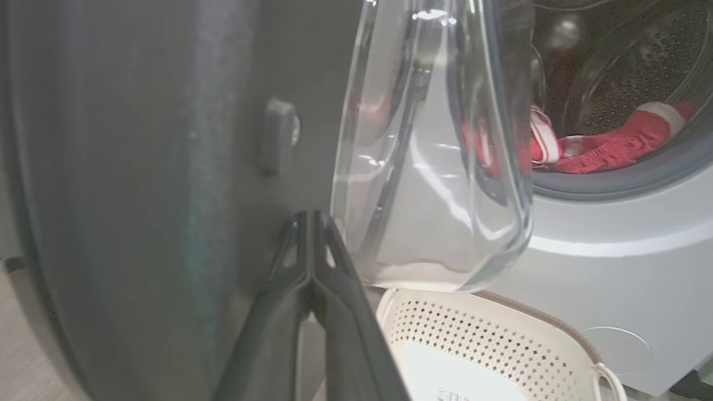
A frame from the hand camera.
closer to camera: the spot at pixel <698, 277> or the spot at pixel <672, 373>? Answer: The spot at pixel <698, 277>
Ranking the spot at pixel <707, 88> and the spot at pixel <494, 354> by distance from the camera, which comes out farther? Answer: The spot at pixel <494, 354>
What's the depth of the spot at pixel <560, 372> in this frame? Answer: 57.0 cm
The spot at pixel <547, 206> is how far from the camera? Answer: 55.5 cm
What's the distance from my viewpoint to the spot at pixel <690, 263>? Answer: 49.9 cm
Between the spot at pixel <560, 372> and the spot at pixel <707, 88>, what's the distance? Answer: 43.9 cm
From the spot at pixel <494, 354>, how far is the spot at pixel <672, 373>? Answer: 27.9 cm
